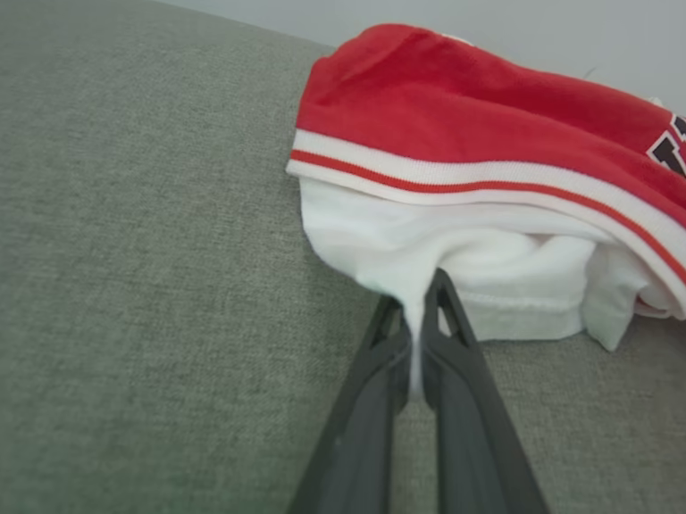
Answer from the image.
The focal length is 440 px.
- Estimate the camera's range to the spot at column 399, row 155.
- 14.6 cm
- How far does the spot at column 63, row 417 lie from the point of view of this shot?
- 9.8 cm
- Estimate the camera's range to the spot at column 280, row 148.
- 17.8 cm
- Measure the straight-line distance from the spot at column 63, row 417 to the spot at column 562, row 152.
- 15.3 cm
- Give me the depth of the spot at column 600, row 154.
- 13.2 cm
- What's the range from the camera to the spot at column 429, row 466?
- 10.1 cm
- Can you tell how far the spot at column 360, row 294 is from the camera?
- 13.3 cm
- How far do you reckon the spot at column 360, row 294 is from the spot at column 429, row 466?
- 5.3 cm
